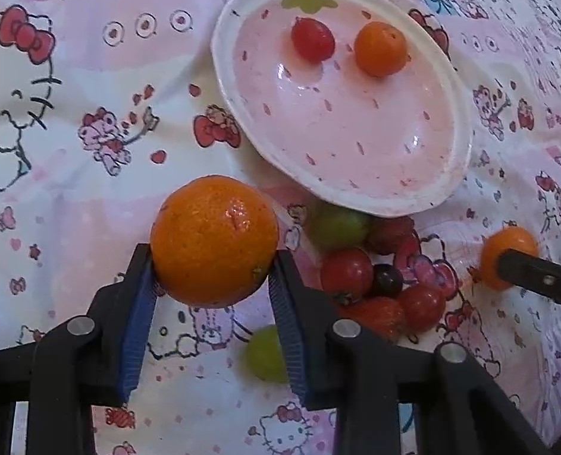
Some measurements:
Q1. distance camera the spot at pixel (x=119, y=275)
Report lengths in cm. A rough figure will do.
A1. about 16 cm

Q2. At what distance from the camera does the spot at pixel (x=213, y=441) appear in cm? A rough figure will do.
A2. about 16 cm

Q3. Estimate how far the small orange at pixel (x=380, y=49) lies from the pink strawberry-print plate at pixel (x=436, y=195) in the physical scene. Report lengths in cm. A rough figure will do.
A3. about 11 cm

Q4. Could you check which is nearer to the camera, the pink cartoon-print cover at pixel (x=2, y=82) or the red cherry tomato at pixel (x=312, y=38)?
A4. the pink cartoon-print cover

Q5. whether the spot at pixel (x=97, y=435) is farther from the viewer than the pink strawberry-print plate at pixel (x=436, y=195)
Return a boolean.
A5. false

Q6. dist the pink cartoon-print cover at pixel (x=2, y=82) to the red cherry tomato at pixel (x=312, y=38) in cm? A rough figure will do.
A6. about 21 cm

Q7. Compare the depth of the small orange at pixel (x=380, y=49) and the spot at pixel (x=325, y=321). Which is farther?
A7. the small orange at pixel (x=380, y=49)

Q8. Out of the spot at pixel (x=300, y=133) and the spot at pixel (x=318, y=381), which is closer in?
A8. the spot at pixel (x=318, y=381)

